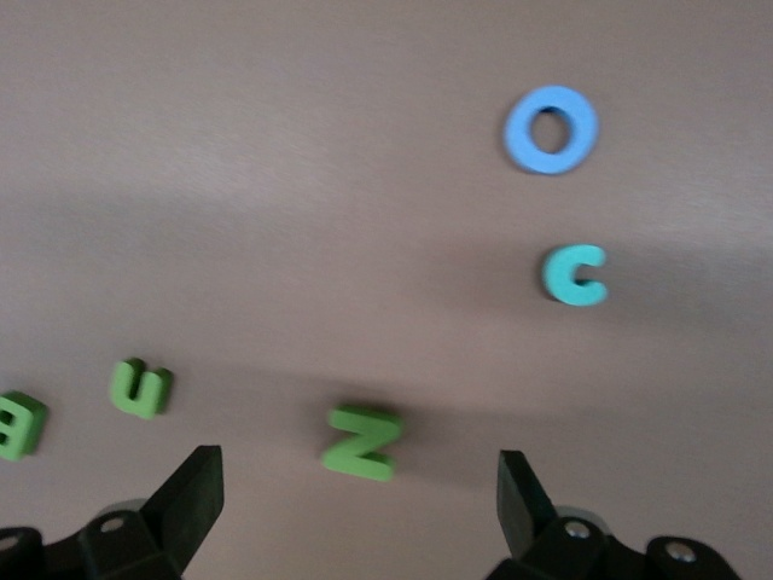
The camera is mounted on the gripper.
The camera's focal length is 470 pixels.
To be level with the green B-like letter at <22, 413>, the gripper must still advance 0.063 m.
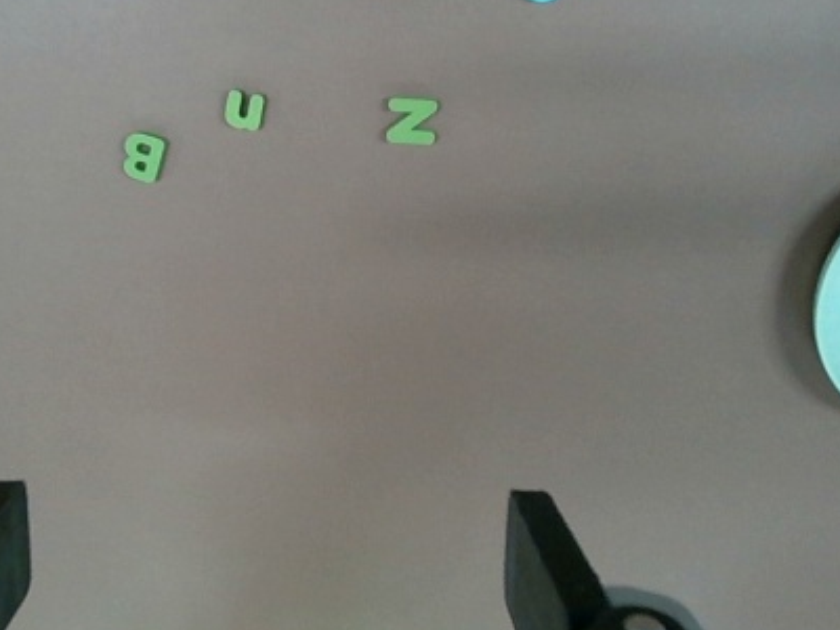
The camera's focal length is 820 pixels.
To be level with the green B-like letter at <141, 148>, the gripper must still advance 0.387 m.
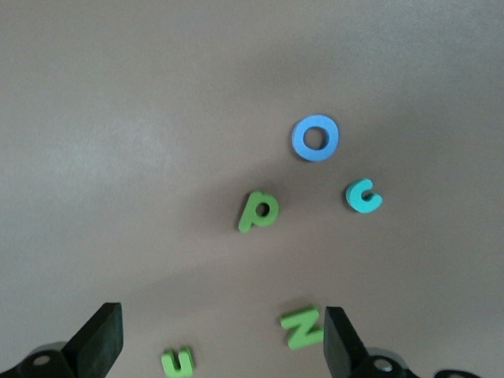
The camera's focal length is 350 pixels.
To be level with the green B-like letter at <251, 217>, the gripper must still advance 0.097 m.
